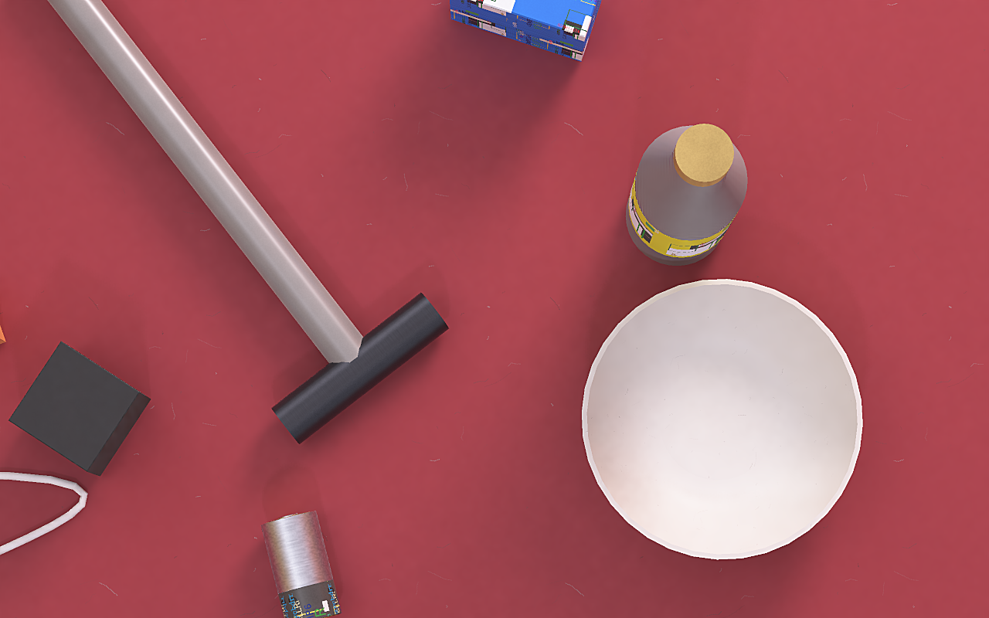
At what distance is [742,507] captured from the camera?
1.66 metres

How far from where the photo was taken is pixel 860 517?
5.457 feet

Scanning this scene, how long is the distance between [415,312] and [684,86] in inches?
8.33

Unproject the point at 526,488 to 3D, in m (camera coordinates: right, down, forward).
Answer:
(0.019, 0.105, 1.665)

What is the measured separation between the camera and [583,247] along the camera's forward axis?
1.68 m

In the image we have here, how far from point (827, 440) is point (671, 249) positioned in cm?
14.9

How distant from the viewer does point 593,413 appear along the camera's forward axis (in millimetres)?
1637

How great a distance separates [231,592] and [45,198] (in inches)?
10.14

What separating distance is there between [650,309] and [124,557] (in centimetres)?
33.8

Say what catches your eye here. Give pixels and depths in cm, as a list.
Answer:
- battery [300,566]: 162.8 cm
- hammer [257,236]: 165.6 cm

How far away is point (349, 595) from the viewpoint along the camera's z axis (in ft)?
5.44

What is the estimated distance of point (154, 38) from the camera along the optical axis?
1694 millimetres

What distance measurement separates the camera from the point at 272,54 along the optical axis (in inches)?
66.65

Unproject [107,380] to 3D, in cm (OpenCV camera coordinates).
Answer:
(-21.9, 4.1, 161.8)

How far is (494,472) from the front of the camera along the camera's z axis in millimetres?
1666
